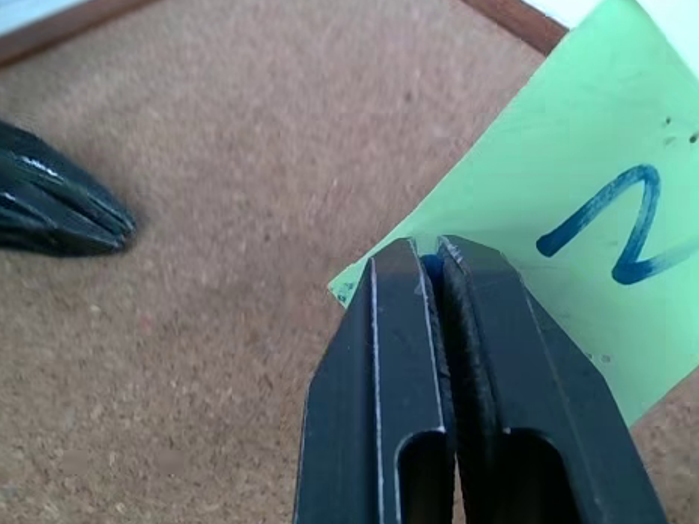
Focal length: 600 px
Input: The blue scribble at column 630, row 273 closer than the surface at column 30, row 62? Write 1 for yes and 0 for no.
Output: 1
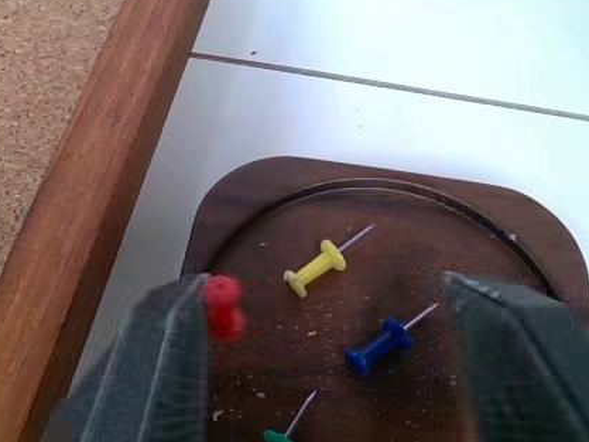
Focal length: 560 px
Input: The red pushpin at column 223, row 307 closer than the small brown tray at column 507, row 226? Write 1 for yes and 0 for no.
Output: 1
